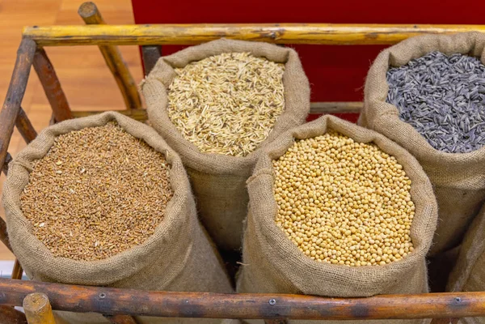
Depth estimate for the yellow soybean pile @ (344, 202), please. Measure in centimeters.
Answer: About 92.6 cm.
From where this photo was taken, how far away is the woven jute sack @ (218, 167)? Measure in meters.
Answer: About 0.985 m.
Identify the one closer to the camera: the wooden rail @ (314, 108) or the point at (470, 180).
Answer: The point at (470, 180).
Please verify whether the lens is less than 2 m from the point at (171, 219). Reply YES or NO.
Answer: YES.
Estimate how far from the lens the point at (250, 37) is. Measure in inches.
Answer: About 43.5 in.
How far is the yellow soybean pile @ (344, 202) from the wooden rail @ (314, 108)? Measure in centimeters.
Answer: About 30.5 cm.
